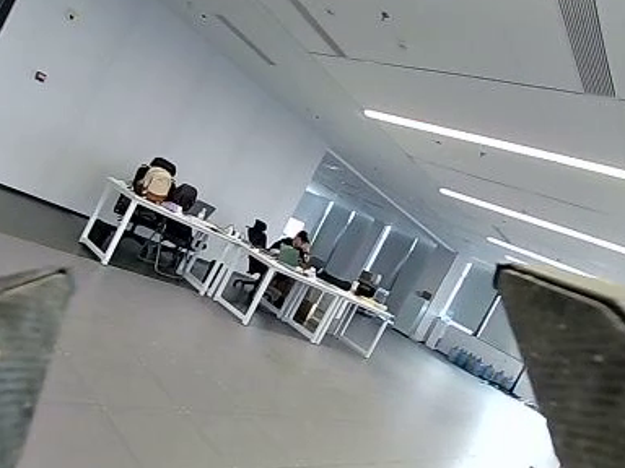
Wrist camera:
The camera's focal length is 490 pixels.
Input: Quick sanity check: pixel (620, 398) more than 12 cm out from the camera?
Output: No
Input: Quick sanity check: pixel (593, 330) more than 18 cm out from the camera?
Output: No
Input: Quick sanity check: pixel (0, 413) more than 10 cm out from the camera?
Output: No
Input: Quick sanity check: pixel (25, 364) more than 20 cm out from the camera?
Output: No
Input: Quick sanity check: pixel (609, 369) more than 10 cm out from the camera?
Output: No
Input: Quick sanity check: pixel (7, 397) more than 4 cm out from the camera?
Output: Yes
